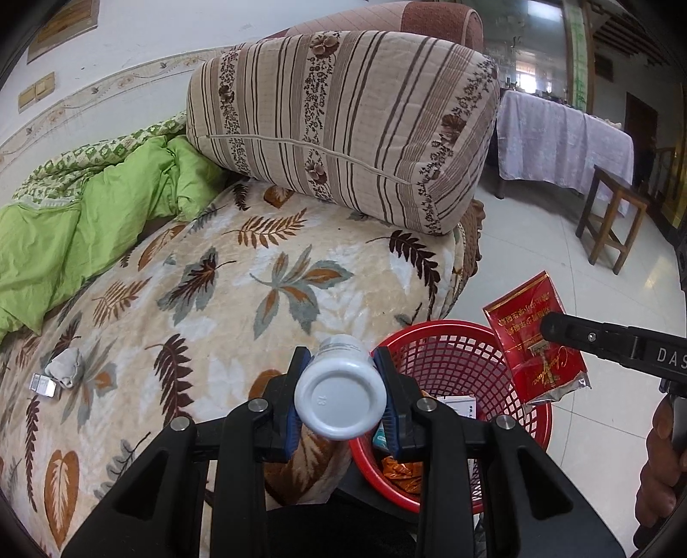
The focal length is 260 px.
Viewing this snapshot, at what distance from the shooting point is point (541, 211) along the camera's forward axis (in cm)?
136.4

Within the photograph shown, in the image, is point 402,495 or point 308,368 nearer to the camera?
point 308,368

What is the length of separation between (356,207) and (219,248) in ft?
0.901

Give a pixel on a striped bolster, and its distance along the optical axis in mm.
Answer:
[343, 128], 379 mm

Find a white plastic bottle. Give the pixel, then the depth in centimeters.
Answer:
(341,399), 7.6 centimeters

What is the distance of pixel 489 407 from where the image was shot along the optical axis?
0.284 meters

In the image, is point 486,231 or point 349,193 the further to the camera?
point 486,231

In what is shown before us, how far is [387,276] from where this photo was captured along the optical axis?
1.197 ft

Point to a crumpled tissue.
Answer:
(64,368)

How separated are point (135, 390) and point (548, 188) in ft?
8.853

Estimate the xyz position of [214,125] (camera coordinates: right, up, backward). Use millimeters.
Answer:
(-330, 413, -525)

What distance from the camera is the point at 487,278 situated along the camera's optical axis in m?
0.951

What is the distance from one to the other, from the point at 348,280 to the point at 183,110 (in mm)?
1053

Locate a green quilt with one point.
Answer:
(86, 214)

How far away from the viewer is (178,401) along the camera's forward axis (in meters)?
0.230

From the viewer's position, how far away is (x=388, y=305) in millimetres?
330

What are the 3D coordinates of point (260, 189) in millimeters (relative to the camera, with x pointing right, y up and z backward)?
(-231, 271, -681)

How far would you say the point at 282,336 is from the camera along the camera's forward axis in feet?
0.963

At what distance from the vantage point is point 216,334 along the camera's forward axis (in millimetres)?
303

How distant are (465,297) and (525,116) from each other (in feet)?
4.088

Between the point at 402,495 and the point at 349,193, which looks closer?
the point at 402,495
